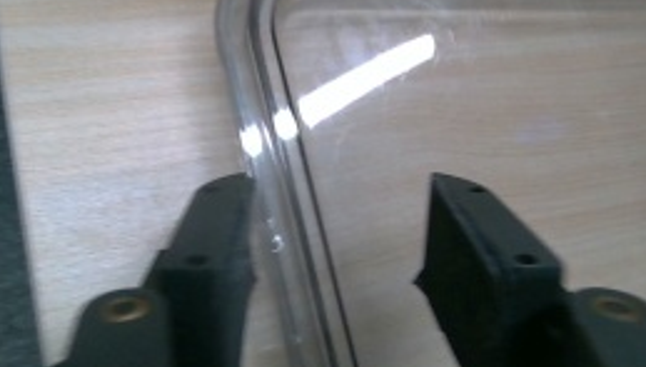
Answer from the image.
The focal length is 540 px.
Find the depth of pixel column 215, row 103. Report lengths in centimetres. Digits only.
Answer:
11.7
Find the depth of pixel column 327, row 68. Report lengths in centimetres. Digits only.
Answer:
13.2
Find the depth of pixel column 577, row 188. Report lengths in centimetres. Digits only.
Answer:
15.5
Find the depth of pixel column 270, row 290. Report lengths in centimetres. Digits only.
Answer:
10.4
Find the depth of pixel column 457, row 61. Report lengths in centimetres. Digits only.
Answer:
15.1
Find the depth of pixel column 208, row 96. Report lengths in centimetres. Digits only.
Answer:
11.7
